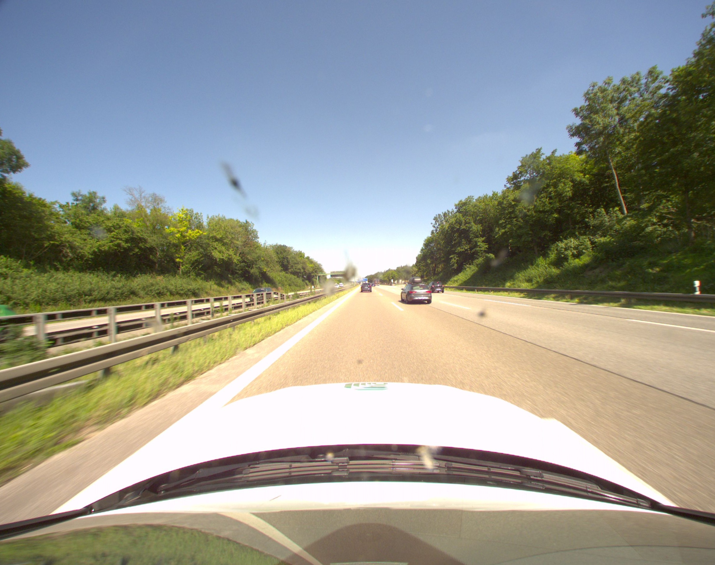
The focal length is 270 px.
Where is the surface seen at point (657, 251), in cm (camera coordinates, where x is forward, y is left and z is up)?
(1907, -2104, 206)

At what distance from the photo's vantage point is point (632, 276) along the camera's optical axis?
59.9 ft

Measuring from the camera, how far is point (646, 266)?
1803 cm

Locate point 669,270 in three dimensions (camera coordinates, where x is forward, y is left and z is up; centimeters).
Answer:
(1698, -1951, 66)

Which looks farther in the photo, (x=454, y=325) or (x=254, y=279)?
(x=254, y=279)

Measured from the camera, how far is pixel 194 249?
1887 inches

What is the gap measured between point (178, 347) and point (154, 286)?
119 feet

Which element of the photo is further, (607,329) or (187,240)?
(187,240)

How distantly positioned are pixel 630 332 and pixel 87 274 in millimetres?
42293

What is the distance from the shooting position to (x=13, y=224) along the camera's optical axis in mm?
24451

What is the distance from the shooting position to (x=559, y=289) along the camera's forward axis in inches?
761

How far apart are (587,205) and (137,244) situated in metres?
58.4

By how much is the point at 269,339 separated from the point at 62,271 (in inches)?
1256

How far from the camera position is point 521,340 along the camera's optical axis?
6.63 m

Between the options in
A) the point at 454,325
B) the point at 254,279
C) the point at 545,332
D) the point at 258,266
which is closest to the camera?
the point at 545,332

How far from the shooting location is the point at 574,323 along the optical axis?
29.1 feet

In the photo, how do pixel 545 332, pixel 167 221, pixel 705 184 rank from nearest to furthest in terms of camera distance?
pixel 545 332
pixel 705 184
pixel 167 221

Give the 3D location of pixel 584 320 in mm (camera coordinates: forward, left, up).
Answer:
(9528, -7893, -1393)

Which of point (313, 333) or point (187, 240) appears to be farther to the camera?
point (187, 240)

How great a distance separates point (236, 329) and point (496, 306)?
13841 millimetres

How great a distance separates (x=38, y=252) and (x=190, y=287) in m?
15.4

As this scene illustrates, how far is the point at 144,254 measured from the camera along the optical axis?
37.0 meters

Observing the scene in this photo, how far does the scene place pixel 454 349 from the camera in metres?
5.86
